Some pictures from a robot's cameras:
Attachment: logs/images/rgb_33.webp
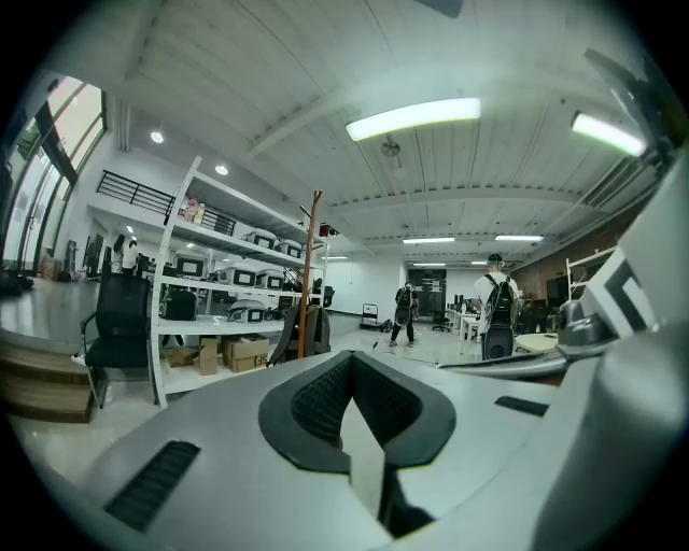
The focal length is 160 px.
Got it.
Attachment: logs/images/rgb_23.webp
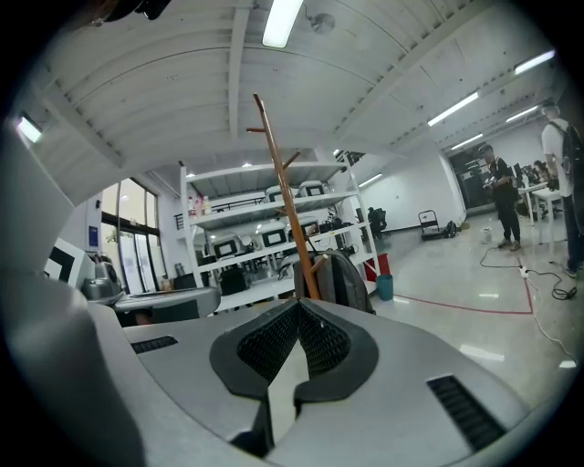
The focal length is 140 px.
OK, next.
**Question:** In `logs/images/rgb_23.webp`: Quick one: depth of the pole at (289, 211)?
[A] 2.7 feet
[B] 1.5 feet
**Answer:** B

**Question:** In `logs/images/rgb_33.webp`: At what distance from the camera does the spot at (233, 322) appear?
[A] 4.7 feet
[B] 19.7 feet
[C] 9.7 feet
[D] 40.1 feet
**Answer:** A

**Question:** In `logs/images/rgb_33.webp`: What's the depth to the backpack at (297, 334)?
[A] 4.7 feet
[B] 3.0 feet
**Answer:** B

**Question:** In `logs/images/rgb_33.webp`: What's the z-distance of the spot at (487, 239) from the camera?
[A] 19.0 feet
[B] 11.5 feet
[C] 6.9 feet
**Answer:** B

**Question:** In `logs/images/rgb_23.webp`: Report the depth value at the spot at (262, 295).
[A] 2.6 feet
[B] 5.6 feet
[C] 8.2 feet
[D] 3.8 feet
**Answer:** D

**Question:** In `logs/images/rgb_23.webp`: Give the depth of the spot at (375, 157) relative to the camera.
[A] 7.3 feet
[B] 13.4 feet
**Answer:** B

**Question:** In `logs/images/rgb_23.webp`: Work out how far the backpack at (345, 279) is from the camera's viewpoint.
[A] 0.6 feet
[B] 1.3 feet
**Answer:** B

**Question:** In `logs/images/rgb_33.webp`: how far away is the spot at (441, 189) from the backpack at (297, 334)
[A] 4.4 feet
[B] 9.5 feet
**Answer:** B

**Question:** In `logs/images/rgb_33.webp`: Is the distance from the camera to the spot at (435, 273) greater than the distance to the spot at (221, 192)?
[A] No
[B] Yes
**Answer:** B

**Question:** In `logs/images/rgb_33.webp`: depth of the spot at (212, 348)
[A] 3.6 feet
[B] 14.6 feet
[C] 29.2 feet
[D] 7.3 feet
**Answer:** A

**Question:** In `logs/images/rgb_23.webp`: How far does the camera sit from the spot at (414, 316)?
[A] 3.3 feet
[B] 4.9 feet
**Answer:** A

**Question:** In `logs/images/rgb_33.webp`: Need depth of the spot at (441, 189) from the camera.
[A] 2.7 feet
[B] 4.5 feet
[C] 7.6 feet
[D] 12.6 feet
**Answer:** C

